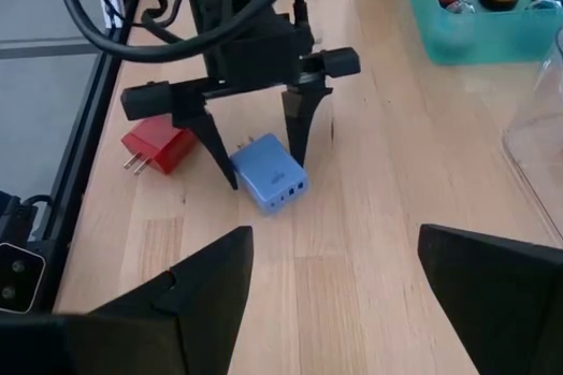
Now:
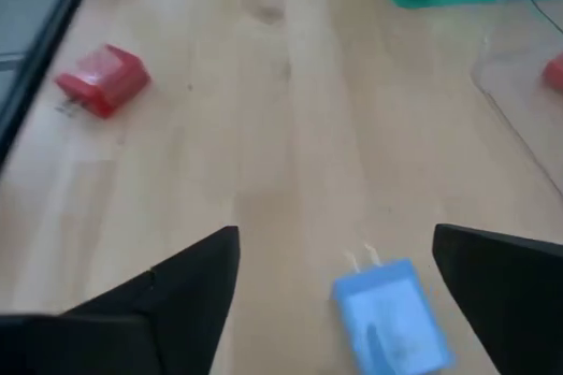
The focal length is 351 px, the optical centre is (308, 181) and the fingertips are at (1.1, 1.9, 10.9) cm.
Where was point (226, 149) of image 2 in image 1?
[281, 213]
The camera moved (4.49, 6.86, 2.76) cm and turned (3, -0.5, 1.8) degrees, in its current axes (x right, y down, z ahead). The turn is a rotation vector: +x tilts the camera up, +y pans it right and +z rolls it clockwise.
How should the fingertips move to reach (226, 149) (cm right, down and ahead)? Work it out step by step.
Same point in image 1: (281, 213)
Lens distortion: small
Without the rotation = (281, 213) rotated by (-3, 0.5, -1.8) degrees = (285, 232)
Parallax in y = 232 - 149 = 83 px
Pixels from centre = 232 - 181 = 51 px
Depth = (focal length * move down - pixels from centre * move ahead) / parallax = (351 * 6.86 - 51 * 2.76) / 83 = (2407.86 - 140.76) / 83 = 2267.1 / 83 = 27.3 cm
Right of the camera = (x - centre x) * depth / focal length = (226 - 308) * 27.3 / 351 = -6.4 cm
Down from the camera = (y - centre y) * depth / focal length = (149 - 181) * 27.3 / 351 = -2.5 cm
Offset = (right, down, depth) - fingertips = (-6.4, -2.5, 27.3) - (1.1, 1.9, 10.9) = (-7.5, -4.4, 16.4) cm
If I closed now, would that point be between the fingertips? no
